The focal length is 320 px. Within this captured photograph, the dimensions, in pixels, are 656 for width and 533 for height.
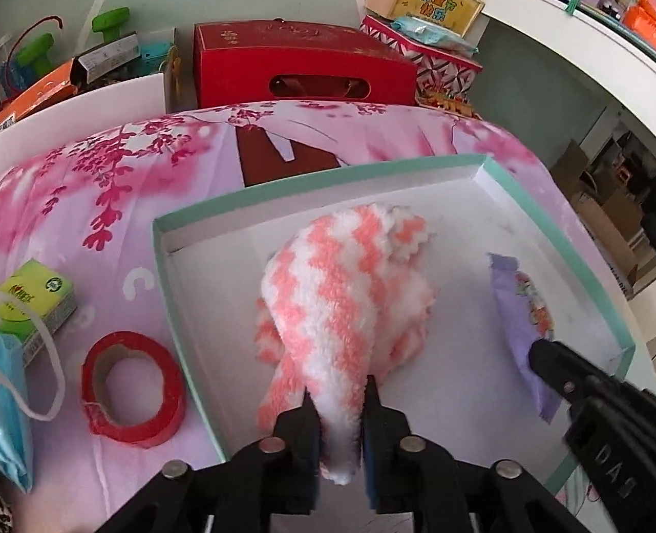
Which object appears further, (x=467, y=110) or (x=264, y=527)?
(x=467, y=110)

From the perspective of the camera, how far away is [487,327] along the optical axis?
0.182m

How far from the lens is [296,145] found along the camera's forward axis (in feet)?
0.856

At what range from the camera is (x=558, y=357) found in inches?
4.47

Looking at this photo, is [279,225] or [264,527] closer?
[264,527]

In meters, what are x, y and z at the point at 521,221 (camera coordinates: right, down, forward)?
(0.177, -0.046, 0.251)

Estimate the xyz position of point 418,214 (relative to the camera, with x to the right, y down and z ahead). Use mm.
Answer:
(68, -41, 231)

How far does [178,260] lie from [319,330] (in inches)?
4.44

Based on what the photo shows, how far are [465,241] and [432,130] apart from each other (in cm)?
17.8

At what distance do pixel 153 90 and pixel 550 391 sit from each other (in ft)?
1.399

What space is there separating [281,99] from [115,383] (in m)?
0.380

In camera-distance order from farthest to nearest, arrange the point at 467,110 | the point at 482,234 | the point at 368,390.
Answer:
the point at 467,110, the point at 482,234, the point at 368,390

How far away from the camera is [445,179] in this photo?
0.845 ft

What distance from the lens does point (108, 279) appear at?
156 mm

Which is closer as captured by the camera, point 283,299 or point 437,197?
point 283,299

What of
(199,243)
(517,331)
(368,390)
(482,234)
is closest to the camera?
(368,390)

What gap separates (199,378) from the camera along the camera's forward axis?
127 millimetres

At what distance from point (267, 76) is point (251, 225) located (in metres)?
0.276

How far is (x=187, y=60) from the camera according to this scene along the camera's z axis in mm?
424

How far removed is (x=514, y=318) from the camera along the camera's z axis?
14.3 cm

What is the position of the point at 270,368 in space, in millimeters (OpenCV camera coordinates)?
(-28, 49, 145)

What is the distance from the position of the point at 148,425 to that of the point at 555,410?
210 mm

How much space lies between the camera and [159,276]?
0.445 ft
